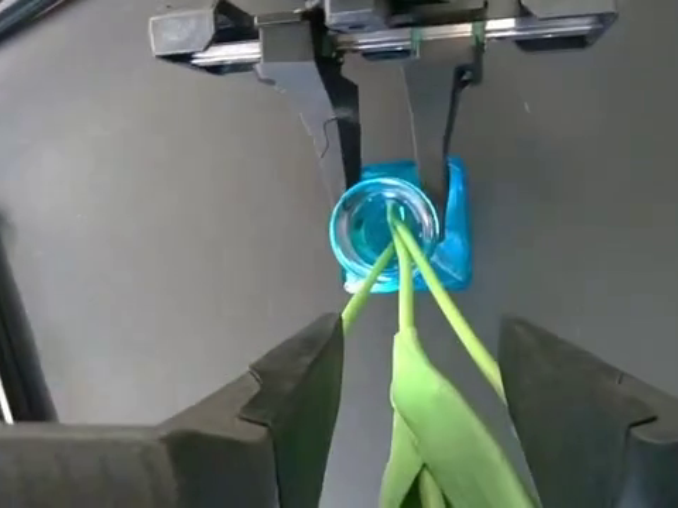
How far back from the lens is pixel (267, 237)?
roughly 0.339 metres
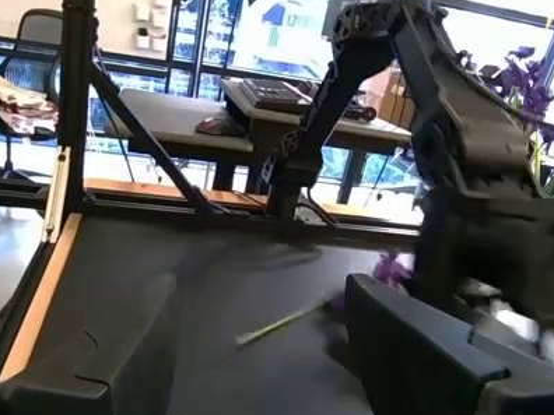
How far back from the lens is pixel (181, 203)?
roughly 0.784 metres
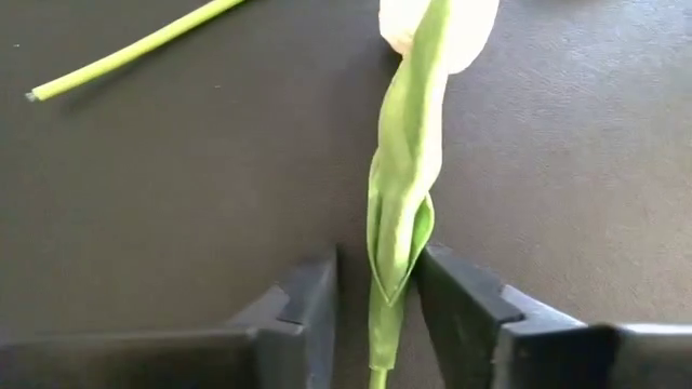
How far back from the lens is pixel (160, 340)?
roughly 0.035 metres
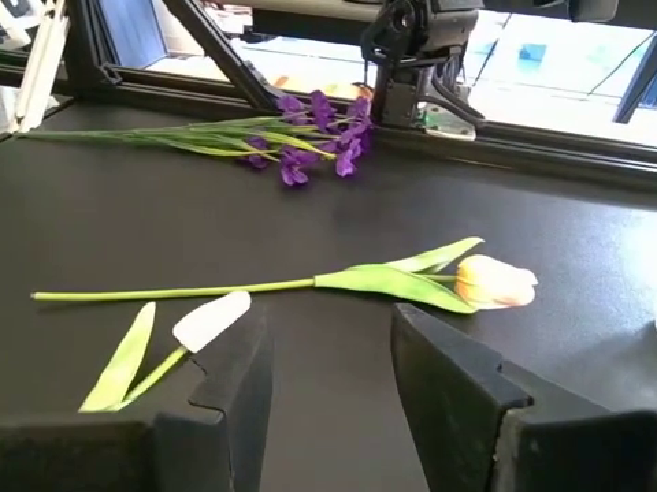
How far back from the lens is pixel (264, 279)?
roughly 0.301 metres
